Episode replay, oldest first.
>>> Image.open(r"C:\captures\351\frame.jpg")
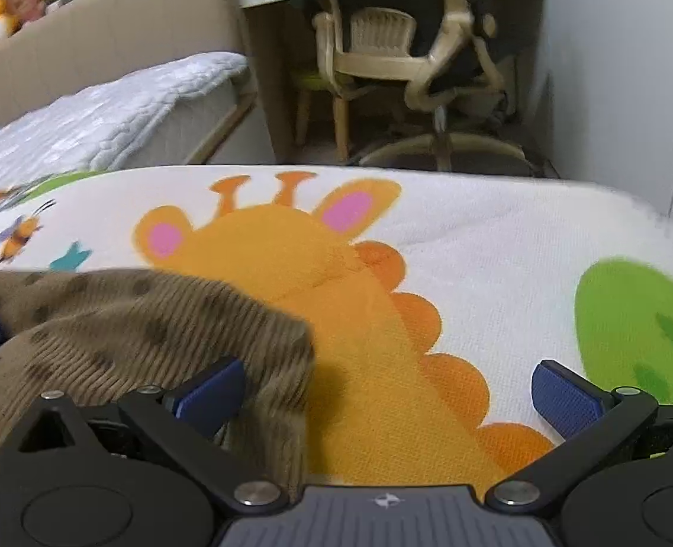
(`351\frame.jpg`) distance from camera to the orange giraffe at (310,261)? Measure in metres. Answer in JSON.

{"estimate_m": 0.228}

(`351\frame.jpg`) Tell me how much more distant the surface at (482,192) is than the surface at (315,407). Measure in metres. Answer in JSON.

{"estimate_m": 0.085}

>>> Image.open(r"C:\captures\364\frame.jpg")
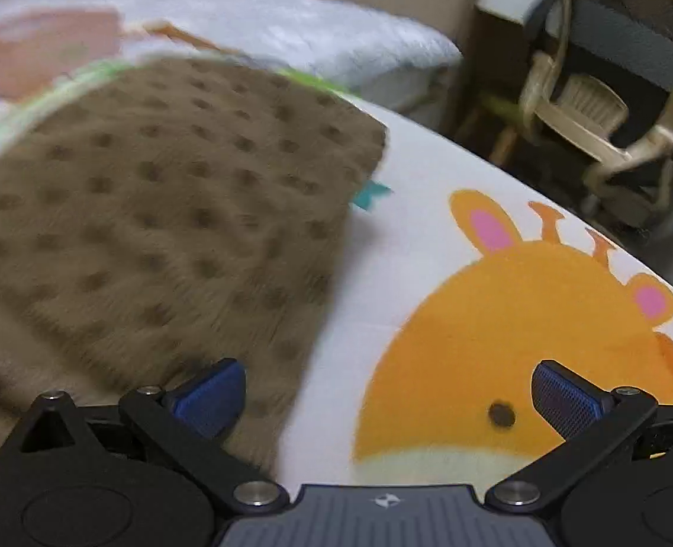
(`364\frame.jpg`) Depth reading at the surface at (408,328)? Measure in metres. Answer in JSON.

{"estimate_m": 0.219}

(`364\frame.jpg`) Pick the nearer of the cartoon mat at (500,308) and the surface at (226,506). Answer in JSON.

{"estimate": "surface at (226,506)"}

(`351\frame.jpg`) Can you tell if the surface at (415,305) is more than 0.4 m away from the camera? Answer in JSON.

{"estimate": false}

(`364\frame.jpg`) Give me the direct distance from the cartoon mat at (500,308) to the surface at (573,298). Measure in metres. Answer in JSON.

{"estimate_m": 0.052}

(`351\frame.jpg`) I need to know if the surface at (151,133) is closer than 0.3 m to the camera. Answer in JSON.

{"estimate": false}

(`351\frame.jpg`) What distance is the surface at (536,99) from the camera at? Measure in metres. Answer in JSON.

{"estimate_m": 1.283}

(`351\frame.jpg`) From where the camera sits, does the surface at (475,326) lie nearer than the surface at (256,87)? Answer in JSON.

{"estimate": true}

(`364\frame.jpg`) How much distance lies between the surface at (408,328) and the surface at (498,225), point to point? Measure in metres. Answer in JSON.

{"estimate_m": 0.114}

